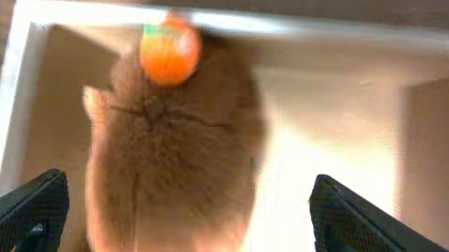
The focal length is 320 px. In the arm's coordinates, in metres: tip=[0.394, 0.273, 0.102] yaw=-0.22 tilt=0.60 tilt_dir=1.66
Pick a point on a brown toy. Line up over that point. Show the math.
Brown toy: at (168, 162)
Going straight down, the gripper lands at: (192, 190)
Offset right in the picture ≈ -0.008 m
Offset up in the picture ≈ 0.008 m
Picture right, in the arm's axes = (cos(yaw), sin(yaw)) = (cos(-0.22), sin(-0.22)) = (0.976, -0.218)
Picture up, in the arm's axes = (-sin(yaw), cos(yaw)) = (0.218, 0.976)
Move = offset right × picture right + offset up × picture up = -0.008 × (0.976, -0.218) + 0.008 × (0.218, 0.976) = (-0.006, 0.010) m
Target = tip + move = (0.394, 0.273) + (-0.006, 0.010) = (0.388, 0.283) m
Length of the move = √((-0.006)² + 0.010²) = 0.012 m
Lined up before the move (within 0.02 m)? 0.012 < 0.02, so yes
